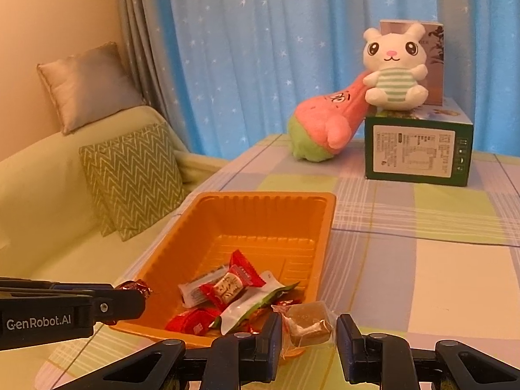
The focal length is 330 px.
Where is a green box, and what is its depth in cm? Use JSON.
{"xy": [424, 143], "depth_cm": 55.2}
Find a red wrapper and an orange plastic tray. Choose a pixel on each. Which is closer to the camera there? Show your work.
Red wrapper: at (241, 275), depth ≈ 36.4 cm
Orange plastic tray: at (279, 230), depth ≈ 48.7 cm
Compare the depths: 36.4 < 48.7
Closer to the camera: red wrapper
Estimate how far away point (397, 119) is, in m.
0.54
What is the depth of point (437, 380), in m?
0.08
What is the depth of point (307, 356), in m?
0.32
